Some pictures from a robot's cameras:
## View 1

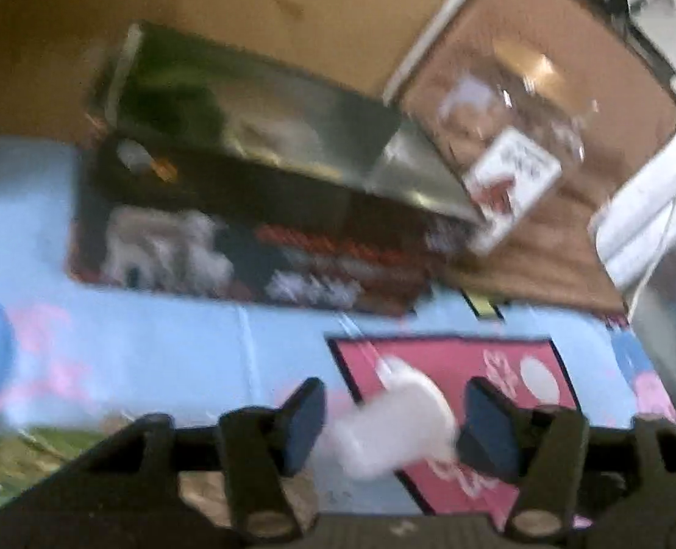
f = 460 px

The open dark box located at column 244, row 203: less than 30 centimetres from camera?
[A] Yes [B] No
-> [A] Yes
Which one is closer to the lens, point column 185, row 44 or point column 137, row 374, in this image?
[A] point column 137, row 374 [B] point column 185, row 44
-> [A] point column 137, row 374
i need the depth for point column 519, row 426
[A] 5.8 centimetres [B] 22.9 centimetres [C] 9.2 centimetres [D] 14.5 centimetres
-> [C] 9.2 centimetres
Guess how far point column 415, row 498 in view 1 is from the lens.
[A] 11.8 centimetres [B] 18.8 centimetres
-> [B] 18.8 centimetres
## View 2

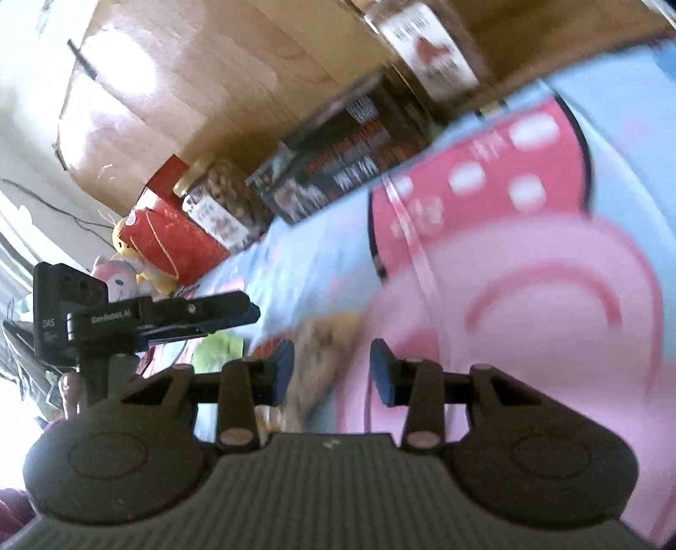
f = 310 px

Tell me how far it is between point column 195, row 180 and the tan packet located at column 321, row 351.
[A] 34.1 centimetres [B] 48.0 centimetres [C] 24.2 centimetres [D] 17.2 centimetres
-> [A] 34.1 centimetres
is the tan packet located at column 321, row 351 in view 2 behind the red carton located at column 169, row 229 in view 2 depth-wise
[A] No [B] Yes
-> [A] No
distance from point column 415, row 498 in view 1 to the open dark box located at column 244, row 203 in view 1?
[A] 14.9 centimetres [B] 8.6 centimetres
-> [A] 14.9 centimetres
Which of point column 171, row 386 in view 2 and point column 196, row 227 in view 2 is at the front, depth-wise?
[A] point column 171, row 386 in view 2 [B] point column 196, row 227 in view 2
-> [A] point column 171, row 386 in view 2
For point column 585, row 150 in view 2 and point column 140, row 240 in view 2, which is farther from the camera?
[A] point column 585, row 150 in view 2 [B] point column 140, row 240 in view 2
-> [B] point column 140, row 240 in view 2
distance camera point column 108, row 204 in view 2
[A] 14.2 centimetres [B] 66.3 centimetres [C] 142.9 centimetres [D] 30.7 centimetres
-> [B] 66.3 centimetres
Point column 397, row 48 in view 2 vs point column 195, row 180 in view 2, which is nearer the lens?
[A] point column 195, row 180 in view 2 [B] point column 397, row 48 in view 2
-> [B] point column 397, row 48 in view 2
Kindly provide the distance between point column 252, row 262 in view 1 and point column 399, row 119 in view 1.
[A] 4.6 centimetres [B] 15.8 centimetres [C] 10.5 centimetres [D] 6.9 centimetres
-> [B] 15.8 centimetres
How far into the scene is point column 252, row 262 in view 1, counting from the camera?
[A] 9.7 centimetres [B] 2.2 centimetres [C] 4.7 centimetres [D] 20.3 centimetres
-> [D] 20.3 centimetres
